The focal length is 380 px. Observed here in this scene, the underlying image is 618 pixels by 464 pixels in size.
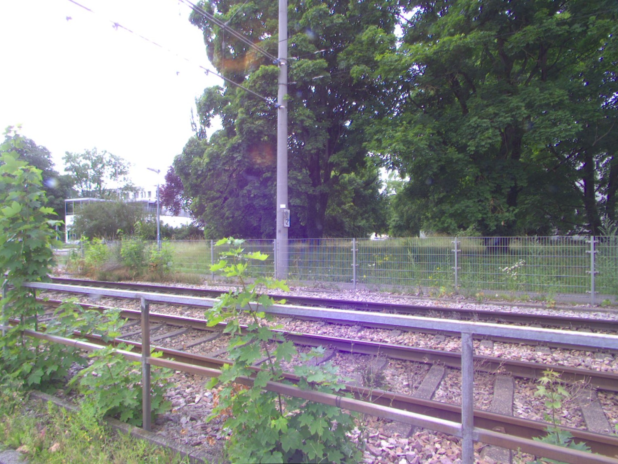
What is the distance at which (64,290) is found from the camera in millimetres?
2961

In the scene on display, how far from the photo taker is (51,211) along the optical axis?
11.6 ft

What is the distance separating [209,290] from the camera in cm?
1103

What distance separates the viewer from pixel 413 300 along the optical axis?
9200 mm

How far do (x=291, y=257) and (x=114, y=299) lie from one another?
26.2ft

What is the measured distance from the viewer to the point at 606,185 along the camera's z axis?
1165 inches

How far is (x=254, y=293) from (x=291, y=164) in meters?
8.08

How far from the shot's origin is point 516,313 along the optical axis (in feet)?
25.5

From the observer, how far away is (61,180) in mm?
63152

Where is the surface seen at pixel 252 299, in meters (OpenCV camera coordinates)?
(-1.41, 1.61, 9.28)

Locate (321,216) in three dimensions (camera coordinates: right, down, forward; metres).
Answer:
(0.63, -0.82, 20.85)

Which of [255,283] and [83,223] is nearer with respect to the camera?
[255,283]

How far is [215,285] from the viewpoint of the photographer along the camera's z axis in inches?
473

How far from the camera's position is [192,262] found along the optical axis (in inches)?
714

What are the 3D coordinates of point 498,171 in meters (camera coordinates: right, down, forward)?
(6.31, -1.93, 13.11)

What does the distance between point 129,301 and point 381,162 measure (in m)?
8.58

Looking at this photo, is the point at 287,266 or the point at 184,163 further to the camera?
the point at 184,163

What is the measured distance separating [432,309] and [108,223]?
22838 mm

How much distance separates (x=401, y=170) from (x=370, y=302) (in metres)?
5.04

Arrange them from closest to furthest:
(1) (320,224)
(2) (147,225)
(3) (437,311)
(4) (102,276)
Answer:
1. (3) (437,311)
2. (4) (102,276)
3. (1) (320,224)
4. (2) (147,225)

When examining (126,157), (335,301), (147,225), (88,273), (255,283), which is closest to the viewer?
(335,301)

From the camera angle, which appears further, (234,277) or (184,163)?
(184,163)

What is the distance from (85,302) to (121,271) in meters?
5.22
